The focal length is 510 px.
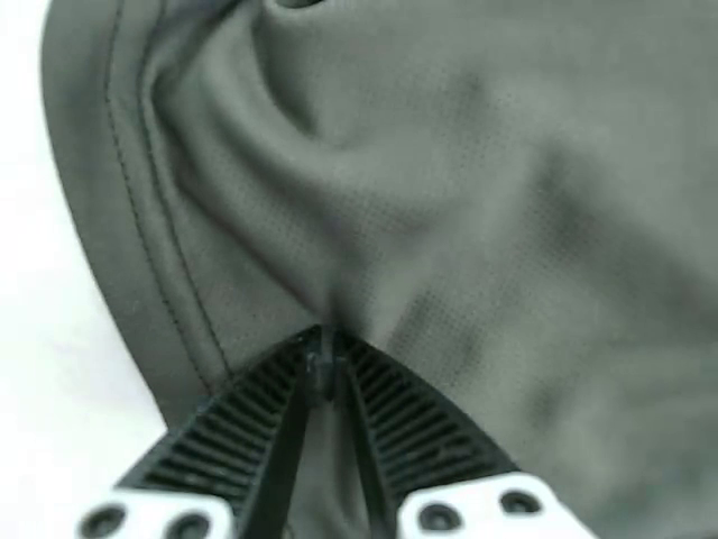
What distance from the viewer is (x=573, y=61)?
4.39 inches

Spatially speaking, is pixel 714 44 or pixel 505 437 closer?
pixel 714 44

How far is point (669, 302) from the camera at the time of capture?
122mm

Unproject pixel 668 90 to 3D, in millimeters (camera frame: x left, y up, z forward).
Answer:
(-68, 40, 112)

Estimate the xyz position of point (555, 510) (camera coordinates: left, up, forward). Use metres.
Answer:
(-0.028, -0.034, 0.073)

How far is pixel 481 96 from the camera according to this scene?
0.110 meters

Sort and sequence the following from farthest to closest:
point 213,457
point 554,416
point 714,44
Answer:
point 554,416
point 714,44
point 213,457

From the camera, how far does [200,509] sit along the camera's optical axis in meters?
0.071

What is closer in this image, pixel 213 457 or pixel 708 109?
pixel 213 457

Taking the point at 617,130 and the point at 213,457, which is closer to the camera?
the point at 213,457

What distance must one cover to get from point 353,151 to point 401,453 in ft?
0.208

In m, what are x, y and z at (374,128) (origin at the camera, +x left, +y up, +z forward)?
(-0.003, 0.031, 0.112)

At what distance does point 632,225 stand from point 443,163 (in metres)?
0.046

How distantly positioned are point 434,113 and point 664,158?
53mm

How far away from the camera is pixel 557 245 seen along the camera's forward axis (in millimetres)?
120

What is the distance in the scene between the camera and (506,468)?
8.1cm

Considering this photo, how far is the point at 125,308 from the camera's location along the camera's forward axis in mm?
126

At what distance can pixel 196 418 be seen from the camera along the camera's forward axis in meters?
0.094

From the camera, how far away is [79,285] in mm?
130

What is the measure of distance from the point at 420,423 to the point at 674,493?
8.9 cm

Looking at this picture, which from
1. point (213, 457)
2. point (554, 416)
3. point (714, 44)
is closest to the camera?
point (213, 457)

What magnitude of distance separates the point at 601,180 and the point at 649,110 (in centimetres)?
1.8
